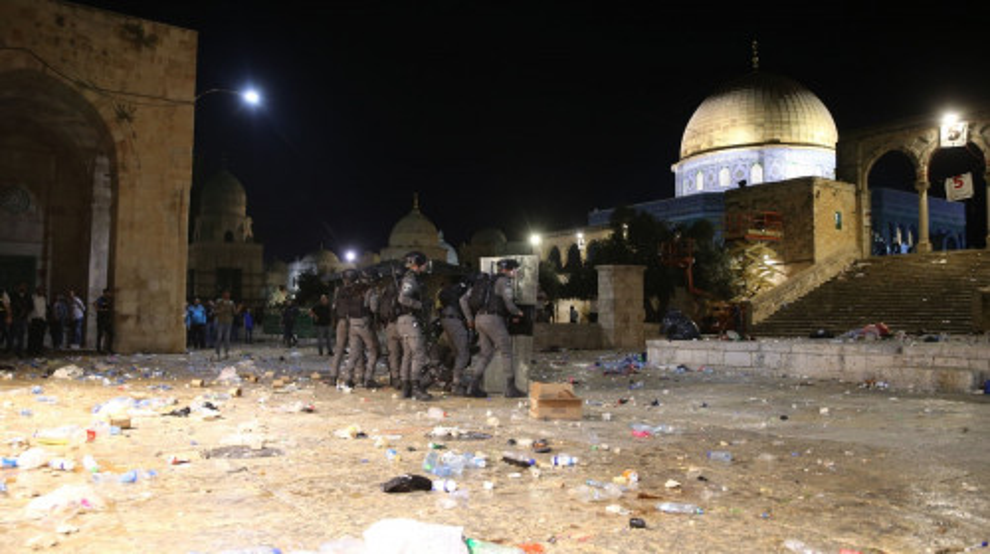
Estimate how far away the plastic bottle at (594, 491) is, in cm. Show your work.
Edges: (572, 491), (622, 491)
Actual span: about 27.2 cm
Span in pixels = 622 - 572 = 50 px
Focal length: about 720 px
Distance from the camera = focal length * actual span / span in pixels = 720 * 27.2 / 50 = 391.7 cm
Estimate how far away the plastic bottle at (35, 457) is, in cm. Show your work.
Edges: (16, 460), (51, 456)
Actual span: about 21.7 cm
Span in pixels = sqrt((51 - 16)^2 + (460 - 456)^2) = 35 px
Distance from the camera = focal length * actual span / span in pixels = 720 * 21.7 / 35 = 446.4 cm
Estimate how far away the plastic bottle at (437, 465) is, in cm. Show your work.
Edges: (423, 468), (451, 468)
Actual span: about 17.4 cm
Span in pixels = 451 - 423 = 28 px
Distance from the camera = focal length * actual span / span in pixels = 720 * 17.4 / 28 = 447.4 cm
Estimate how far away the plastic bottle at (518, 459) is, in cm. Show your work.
Edges: (501, 456), (535, 464)
Actual span: about 23.3 cm
Span in pixels = sqrt((535 - 501)^2 + (464 - 456)^2) = 35 px
Distance from the camera = focal length * actual span / span in pixels = 720 * 23.3 / 35 = 479.3 cm
